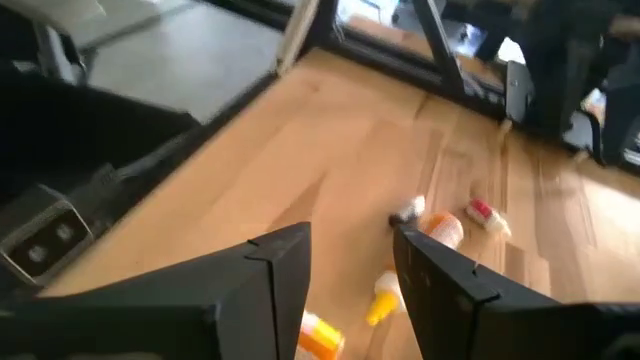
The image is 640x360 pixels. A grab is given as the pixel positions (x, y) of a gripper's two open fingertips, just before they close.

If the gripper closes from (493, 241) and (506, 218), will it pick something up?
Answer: Yes

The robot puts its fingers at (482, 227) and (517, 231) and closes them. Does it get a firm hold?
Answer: No

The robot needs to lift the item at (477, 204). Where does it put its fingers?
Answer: [[469, 233], [488, 200]]

